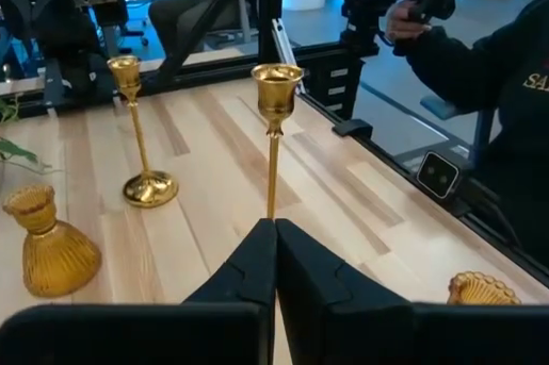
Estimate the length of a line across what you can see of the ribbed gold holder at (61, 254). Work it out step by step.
Physical span ≈ 10.4 cm
Edge pixels: (39, 185), (69, 293)
Apparent span = sqrt((69 - 39)^2 + (293 - 185)^2) = 112 px
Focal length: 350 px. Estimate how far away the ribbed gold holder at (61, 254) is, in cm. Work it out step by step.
Depth = focal length * physical span / apparent span = 350 * 10.4 / 112 = 32.5 cm
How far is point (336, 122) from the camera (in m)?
0.571
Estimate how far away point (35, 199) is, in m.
0.287
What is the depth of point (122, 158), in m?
0.497
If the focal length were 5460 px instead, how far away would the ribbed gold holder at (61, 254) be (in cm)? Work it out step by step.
Depth = focal length * physical span / apparent span = 5460 * 10.4 / 112 = 507.0 cm
